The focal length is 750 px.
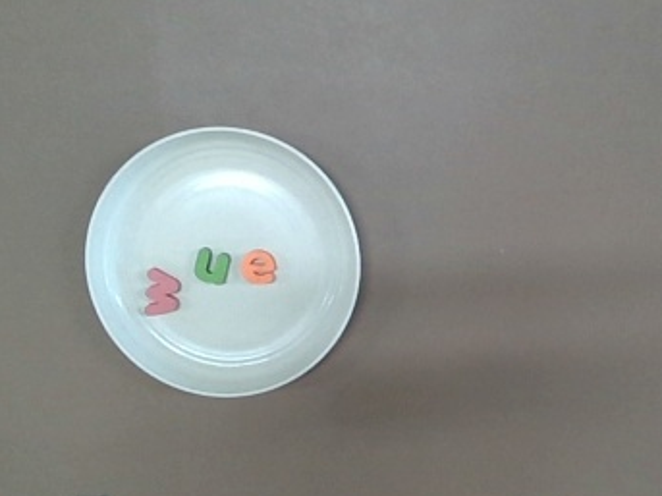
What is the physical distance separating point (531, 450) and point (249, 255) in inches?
10.41

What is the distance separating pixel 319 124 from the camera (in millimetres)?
552

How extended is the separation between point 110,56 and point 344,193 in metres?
0.197

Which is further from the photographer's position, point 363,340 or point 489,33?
point 363,340

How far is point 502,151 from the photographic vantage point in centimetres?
54.3

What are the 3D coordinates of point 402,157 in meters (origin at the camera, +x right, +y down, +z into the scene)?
(0.053, -0.067, 0.550)

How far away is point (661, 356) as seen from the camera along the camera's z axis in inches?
21.80

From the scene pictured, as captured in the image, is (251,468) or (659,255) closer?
(659,255)

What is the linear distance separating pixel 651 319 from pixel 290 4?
14.03 inches

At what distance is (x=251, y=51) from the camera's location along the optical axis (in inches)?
21.58

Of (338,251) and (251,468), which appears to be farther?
(251,468)

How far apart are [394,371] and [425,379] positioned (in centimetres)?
2.5

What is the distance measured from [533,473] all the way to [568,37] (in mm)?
333

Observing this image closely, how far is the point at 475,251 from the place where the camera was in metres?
0.555

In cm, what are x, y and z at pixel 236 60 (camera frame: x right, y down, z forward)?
(-6.8, -13.6, 55.0)

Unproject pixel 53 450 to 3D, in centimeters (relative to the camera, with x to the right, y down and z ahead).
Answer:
(-21.8, 16.0, 60.3)

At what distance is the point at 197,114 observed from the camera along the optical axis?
558mm

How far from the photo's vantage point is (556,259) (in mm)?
551

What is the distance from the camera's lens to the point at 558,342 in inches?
22.00

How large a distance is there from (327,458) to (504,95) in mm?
309

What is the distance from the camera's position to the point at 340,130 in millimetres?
551
